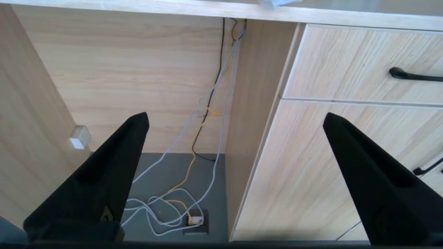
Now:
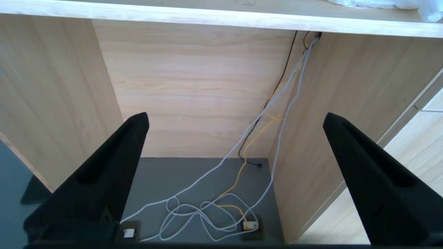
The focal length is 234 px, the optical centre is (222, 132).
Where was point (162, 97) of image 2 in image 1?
[104, 91]
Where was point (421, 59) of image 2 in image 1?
[282, 45]
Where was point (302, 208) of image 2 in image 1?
[235, 204]
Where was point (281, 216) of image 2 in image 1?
[227, 212]
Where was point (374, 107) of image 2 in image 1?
[264, 97]
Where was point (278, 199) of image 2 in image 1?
[226, 195]
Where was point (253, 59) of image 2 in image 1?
[187, 51]
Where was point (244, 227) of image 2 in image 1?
[189, 222]
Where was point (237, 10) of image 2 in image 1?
out of view
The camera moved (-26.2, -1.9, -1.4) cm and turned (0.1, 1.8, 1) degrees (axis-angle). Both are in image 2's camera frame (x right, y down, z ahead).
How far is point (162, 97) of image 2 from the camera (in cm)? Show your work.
Same point in image 1: (104, 91)
Lens distortion: small
With the camera's turn undone = (104, 91) rotated by (-0.1, -1.8, -1) degrees = (94, 93)
Shift in x = 94 - 162 = -68 px
Pixels from centre = 94 - 222 = -128 px
Depth = (focal length * move right - pixels from centre * move ahead) / shift = (234 * (-26.2) - (-128) * (-1.4)) / (-68) = (-6130.8 - 179.2) / (-68) = -6310 / (-68) = 92.8 cm
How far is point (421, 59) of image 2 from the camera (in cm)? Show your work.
Same point in image 1: (282, 45)
Lens distortion: small
With the camera's turn undone = (282, 45) rotated by (-0.1, -1.8, -1) degrees = (273, 45)
Shift in x = 273 - 421 = -148 px
Pixels from centre = 273 - 222 = 51 px
Depth = (focal length * move right - pixels from centre * move ahead) / shift = (234 * (-26.2) - 51 * (-1.4)) / (-148) = (-6130.8 - (-71.4)) / (-148) = -6059.4 / (-148) = 40.9 cm
